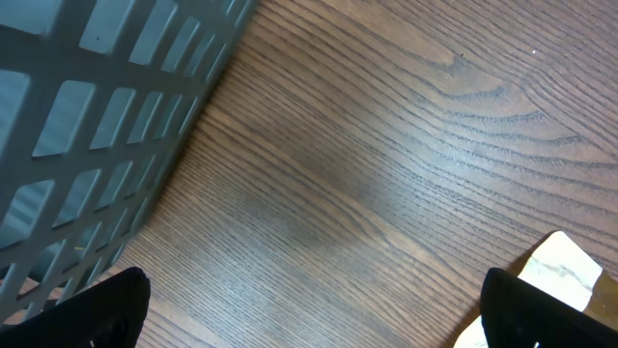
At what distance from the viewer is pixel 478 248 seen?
228 millimetres

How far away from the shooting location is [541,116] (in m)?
0.21

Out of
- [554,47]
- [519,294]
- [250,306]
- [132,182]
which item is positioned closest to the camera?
[519,294]

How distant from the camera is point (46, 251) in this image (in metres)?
0.13

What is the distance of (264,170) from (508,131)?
0.18 m

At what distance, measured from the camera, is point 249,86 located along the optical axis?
23.2cm

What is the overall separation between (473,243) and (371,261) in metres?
0.08

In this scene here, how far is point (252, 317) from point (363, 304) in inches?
3.57

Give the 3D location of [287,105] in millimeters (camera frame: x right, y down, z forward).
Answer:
(-17, -51, 231)

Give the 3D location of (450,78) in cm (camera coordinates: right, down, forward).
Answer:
(9.7, -6.7, 21.6)

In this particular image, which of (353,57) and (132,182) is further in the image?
(353,57)

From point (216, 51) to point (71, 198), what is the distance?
0.339 ft

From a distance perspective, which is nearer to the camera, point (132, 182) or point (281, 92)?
point (132, 182)

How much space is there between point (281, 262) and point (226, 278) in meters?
0.05

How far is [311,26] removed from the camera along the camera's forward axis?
0.22 metres

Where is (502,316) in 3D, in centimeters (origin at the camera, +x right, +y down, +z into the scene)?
(5.2, 3.8, 8.4)

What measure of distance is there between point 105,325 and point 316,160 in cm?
17.4

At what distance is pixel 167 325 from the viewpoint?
0.26 metres

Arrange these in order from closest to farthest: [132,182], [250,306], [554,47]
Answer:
[132,182] → [554,47] → [250,306]

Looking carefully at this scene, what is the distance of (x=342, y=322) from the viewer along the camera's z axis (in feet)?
0.81

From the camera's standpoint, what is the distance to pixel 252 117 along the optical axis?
23.4 centimetres

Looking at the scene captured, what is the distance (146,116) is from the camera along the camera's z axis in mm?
142

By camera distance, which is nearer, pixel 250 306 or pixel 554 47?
pixel 554 47
